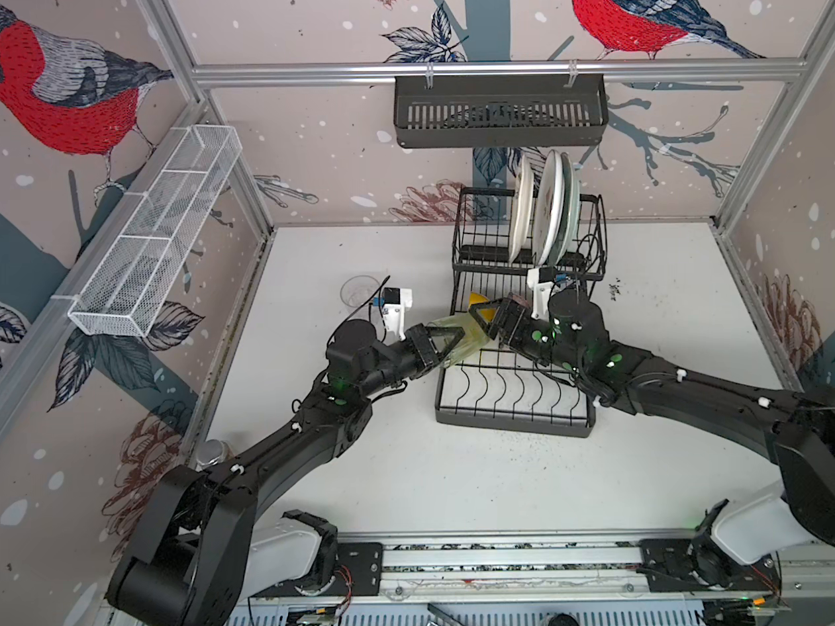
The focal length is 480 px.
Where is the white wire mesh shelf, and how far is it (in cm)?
(163, 222), 81.1 cm
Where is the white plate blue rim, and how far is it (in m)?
(548, 228), 0.757 m
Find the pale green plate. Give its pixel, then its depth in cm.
(571, 188), 75.5 cm
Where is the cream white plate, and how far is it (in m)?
(522, 210), 0.764 m
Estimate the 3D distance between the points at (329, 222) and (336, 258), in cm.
14.0
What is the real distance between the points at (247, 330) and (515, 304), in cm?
63.6
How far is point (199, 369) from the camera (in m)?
1.003
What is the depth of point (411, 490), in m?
0.831
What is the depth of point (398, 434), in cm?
89.6
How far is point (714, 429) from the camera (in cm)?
52.5
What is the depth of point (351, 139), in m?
1.092
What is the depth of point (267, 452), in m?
0.511
